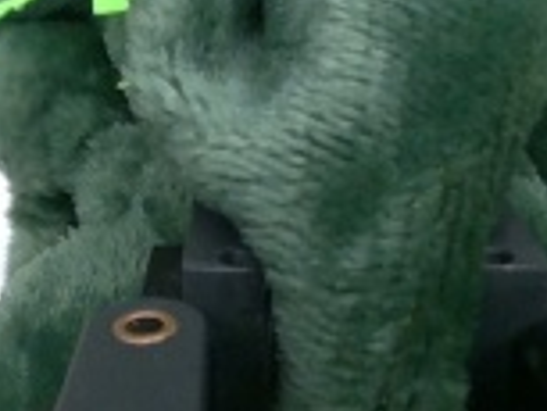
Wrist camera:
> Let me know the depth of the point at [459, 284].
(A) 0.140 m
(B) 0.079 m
B
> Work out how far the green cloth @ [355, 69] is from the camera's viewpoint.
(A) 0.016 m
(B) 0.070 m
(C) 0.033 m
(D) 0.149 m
B
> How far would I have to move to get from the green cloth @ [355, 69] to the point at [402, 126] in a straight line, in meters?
0.007 m.
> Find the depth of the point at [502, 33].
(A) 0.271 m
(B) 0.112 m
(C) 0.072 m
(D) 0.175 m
C
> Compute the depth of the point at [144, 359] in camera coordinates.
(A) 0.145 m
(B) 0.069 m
B
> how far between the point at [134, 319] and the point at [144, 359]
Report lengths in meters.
0.007 m.
